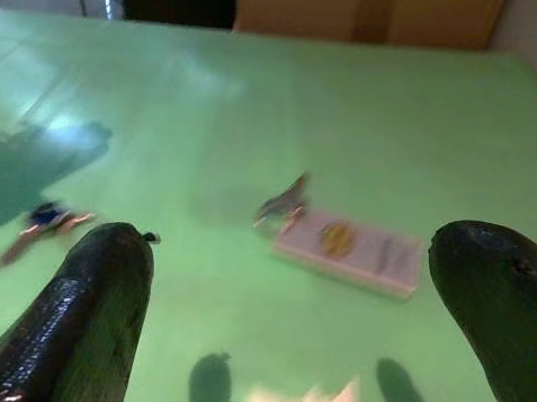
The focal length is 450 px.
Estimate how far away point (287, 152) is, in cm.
34.8
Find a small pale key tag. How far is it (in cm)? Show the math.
Position in the image: (374, 257)
Edges: (285, 229), (419, 271)
Size in pixels = √((419 - 285)² + (271 - 229)²) = 140 px
Actual size ≈ 8.4 cm
Distance from the camera = focal length · actual size / size in pixels = 450 · 8.4 / 140 = 27.0 cm
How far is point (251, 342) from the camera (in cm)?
22.0
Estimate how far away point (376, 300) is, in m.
0.245
